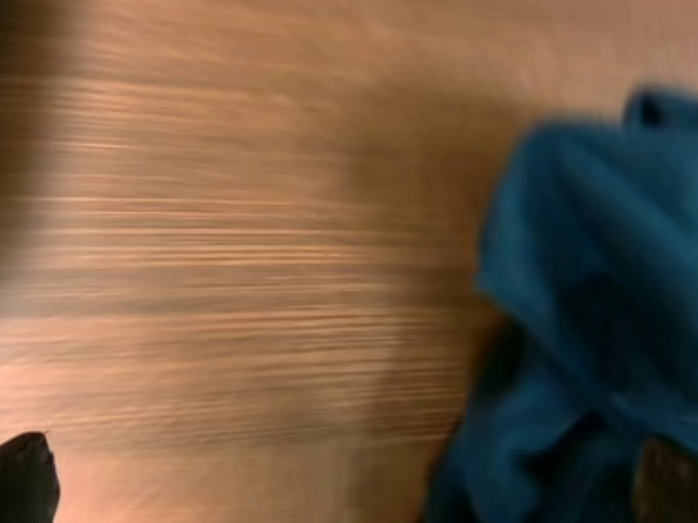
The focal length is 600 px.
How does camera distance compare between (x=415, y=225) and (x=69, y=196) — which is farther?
(x=415, y=225)

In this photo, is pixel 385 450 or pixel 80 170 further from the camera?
pixel 385 450

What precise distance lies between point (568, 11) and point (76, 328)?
0.641 ft

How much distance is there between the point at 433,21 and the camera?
19.8 centimetres

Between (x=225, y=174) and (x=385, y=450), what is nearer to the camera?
(x=225, y=174)

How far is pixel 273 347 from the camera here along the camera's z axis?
190mm

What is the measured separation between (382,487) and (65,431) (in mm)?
102

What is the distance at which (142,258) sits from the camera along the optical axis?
177 millimetres

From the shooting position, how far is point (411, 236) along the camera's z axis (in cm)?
20.1

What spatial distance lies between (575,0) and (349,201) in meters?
0.112

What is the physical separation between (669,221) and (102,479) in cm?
17.6

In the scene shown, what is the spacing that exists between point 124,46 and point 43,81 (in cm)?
2.4

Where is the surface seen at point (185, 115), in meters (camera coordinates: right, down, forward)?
(-0.049, -0.044, 0.177)

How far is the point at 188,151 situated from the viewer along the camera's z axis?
17.9 cm

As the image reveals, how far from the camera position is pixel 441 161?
20.2 centimetres

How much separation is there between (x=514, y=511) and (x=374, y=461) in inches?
1.85

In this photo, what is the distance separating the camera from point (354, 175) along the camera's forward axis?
194 millimetres

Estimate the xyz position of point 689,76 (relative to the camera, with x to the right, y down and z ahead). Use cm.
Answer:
(13.2, -7.2, 22.9)

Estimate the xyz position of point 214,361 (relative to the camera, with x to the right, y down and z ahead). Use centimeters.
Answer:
(-4.2, 3.1, 18.5)

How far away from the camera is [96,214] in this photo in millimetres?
172

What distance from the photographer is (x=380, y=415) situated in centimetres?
20.2
